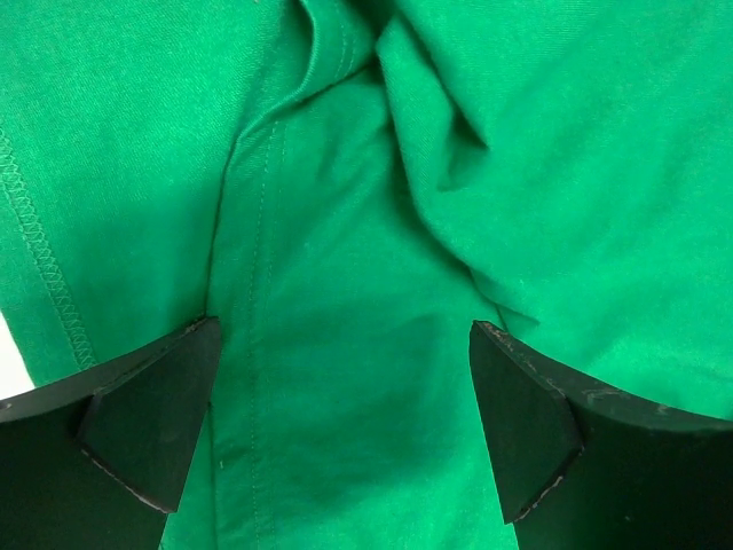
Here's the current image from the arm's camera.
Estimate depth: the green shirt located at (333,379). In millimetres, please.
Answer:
162 millimetres
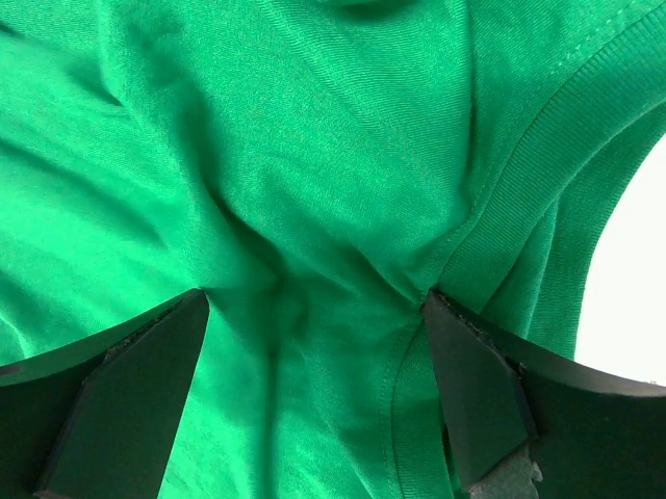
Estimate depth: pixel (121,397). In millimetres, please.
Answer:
90 millimetres
